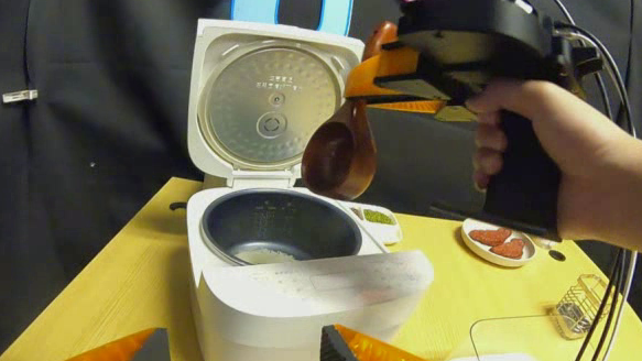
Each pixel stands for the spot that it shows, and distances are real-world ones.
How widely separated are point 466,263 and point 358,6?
27.00 inches

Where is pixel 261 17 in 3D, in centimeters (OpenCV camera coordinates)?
(-11.9, -42.6, 72.1)

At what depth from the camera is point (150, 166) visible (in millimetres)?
829

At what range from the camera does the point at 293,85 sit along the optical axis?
1.491 ft

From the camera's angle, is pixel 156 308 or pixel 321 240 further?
pixel 321 240

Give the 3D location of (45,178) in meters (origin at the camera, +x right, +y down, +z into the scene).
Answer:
(-0.722, -0.001, 0.726)

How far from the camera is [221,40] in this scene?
0.38 meters

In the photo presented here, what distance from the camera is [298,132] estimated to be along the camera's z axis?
50.6 cm

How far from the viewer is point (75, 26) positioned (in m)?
0.63

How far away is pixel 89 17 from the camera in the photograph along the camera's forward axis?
63.5cm

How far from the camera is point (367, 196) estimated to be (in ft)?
3.02

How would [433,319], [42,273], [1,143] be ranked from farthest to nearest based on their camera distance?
[42,273] → [1,143] → [433,319]

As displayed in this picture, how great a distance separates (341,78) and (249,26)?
15.0 cm

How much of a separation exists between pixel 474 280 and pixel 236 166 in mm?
508

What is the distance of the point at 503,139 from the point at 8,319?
116.1 centimetres

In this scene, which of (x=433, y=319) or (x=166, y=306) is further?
(x=433, y=319)

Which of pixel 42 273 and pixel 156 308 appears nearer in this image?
pixel 156 308

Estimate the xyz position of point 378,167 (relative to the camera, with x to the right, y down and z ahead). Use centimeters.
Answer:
(14.9, -3.6, 89.9)

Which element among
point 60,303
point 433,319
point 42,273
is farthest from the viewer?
point 42,273

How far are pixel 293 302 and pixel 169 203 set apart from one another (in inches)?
21.71

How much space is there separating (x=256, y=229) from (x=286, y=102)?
219 mm

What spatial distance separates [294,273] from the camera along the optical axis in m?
0.29

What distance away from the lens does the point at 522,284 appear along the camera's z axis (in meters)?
0.62
